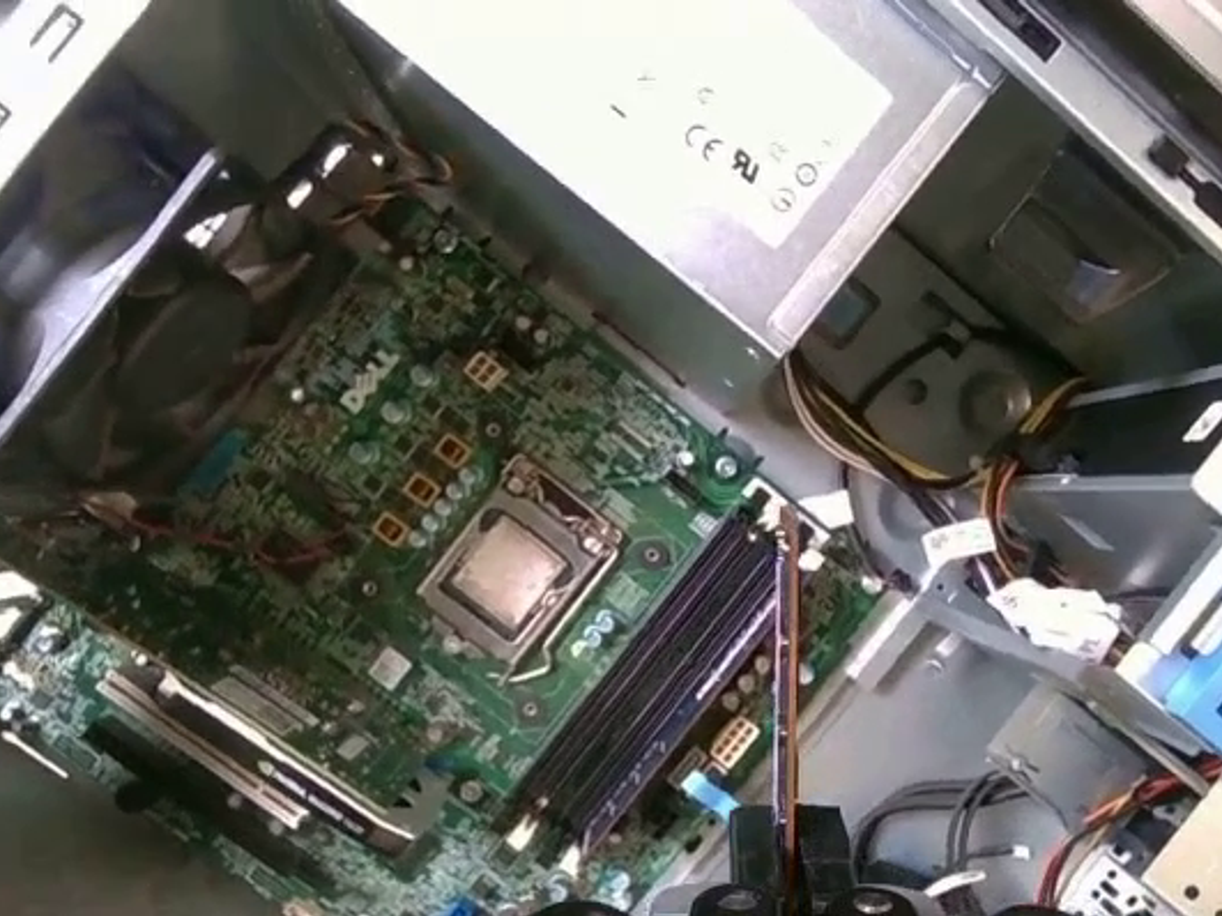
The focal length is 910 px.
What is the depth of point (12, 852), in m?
0.29
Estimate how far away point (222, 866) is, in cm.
34.2
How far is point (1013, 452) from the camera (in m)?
0.30
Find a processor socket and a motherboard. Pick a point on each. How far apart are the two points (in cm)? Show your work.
Processor socket: at (535, 551), depth ≈ 33.7 cm
Motherboard: at (422, 657), depth ≈ 34.2 cm
Offset across the image ≈ 5.9 cm
Depth offset = 34.2 - 33.7 = 0.5 cm
Total distance = √(offset across the image² + depth offset²) = √(5.9² + 0.5²) = 5.9 cm
